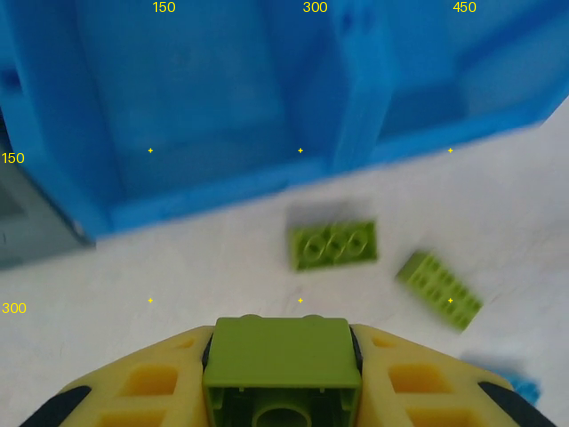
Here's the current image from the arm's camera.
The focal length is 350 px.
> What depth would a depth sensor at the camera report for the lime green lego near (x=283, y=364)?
~7.0 cm
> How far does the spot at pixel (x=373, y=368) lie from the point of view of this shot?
~6.6 cm
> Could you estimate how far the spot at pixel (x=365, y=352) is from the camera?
~7.3 cm
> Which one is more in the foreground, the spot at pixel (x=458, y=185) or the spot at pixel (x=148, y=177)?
the spot at pixel (x=148, y=177)
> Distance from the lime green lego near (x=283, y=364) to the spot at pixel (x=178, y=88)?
~22.6 cm
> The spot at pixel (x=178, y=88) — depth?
~24.8 cm
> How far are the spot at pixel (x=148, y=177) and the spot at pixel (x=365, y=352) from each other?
~20.9 cm
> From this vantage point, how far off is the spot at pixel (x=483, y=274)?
~29.6 cm
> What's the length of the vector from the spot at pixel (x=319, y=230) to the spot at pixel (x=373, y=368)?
~18.2 cm
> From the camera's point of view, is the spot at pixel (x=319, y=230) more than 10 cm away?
yep
